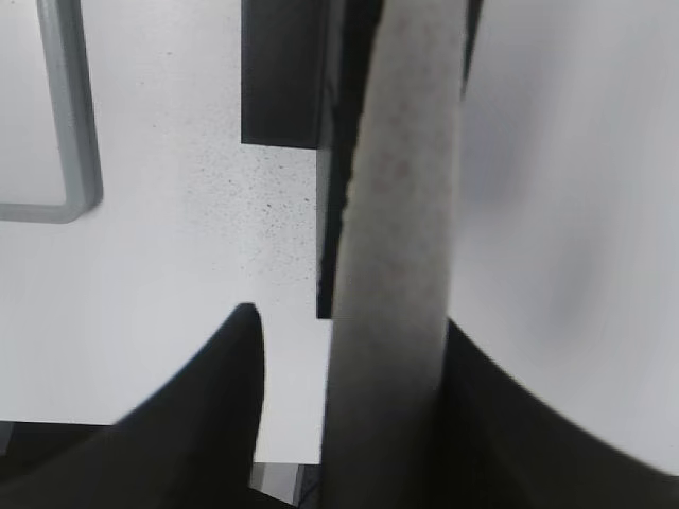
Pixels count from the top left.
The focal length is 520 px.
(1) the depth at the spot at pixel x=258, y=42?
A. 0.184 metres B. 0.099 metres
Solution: A.
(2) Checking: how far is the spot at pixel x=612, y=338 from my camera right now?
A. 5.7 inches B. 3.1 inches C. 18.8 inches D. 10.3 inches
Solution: D.
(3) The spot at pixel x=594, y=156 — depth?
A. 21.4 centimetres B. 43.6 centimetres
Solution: A.
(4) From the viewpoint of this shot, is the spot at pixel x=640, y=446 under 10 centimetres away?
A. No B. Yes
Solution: A.
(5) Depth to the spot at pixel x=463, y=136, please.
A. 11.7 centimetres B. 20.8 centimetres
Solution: B.
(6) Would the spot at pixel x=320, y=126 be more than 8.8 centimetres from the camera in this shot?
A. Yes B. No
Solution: A.
